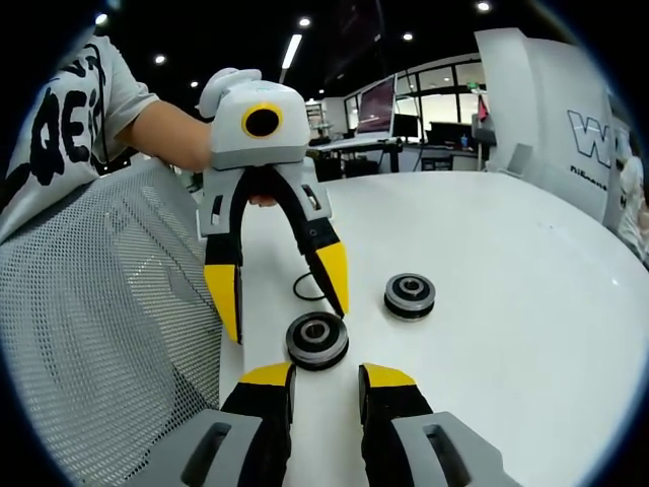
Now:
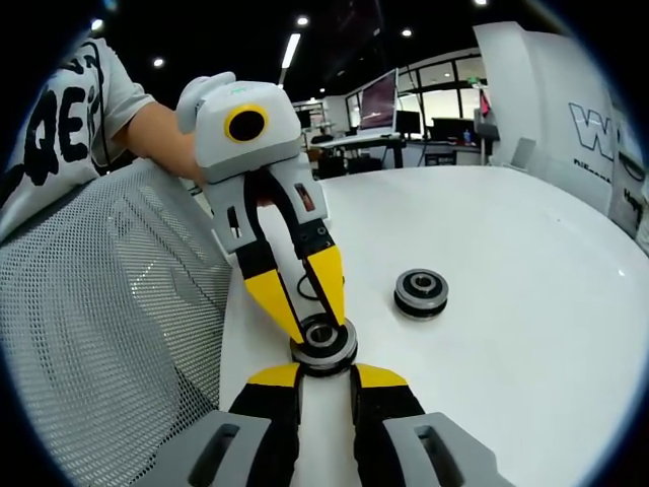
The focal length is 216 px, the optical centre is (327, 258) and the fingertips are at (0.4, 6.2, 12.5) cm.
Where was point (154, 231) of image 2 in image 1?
[148, 231]
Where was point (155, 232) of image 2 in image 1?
[150, 232]
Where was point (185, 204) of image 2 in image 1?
[184, 204]
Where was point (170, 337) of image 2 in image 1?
[168, 335]
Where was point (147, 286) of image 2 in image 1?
[145, 285]
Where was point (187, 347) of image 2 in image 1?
[183, 345]
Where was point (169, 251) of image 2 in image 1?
[164, 250]
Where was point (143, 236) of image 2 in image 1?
[143, 236]
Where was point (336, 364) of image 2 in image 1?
[329, 359]
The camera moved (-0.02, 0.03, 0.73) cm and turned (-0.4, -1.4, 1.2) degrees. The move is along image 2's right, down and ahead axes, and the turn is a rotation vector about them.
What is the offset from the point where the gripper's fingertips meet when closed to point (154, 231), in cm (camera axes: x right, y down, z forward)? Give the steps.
Match in image 1: (148, 231)
Lens distortion: too large to triangulate
Depth ≈ 16.8 cm
Right of the camera ≈ -17.6 cm
Down from the camera ≈ -2.7 cm
Offset = (right, down, depth) - fingertips = (-17.6, -2.7, 16.8) - (0.4, 6.2, 12.5) = (-18.0, -8.9, 4.3) cm
If I closed now, would that point be between the fingertips? no
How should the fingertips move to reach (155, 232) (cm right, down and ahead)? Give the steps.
Match in image 1: (150, 232)
Lens distortion: too large to triangulate
Depth ≈ 16.8 cm
Right of the camera ≈ -17.5 cm
Down from the camera ≈ -2.6 cm
Offset = (right, down, depth) - fingertips = (-17.5, -2.6, 16.8) - (0.4, 6.2, 12.5) = (-17.9, -8.8, 4.3) cm
If I closed now, would that point be between the fingertips? no
